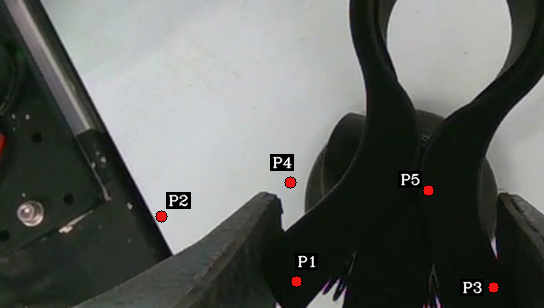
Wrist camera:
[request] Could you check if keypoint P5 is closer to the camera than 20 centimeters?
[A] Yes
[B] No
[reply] A
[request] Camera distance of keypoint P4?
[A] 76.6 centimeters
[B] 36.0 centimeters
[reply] B
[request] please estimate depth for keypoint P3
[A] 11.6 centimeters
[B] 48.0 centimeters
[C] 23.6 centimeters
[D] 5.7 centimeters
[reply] A
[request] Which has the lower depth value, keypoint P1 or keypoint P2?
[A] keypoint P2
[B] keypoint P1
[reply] B
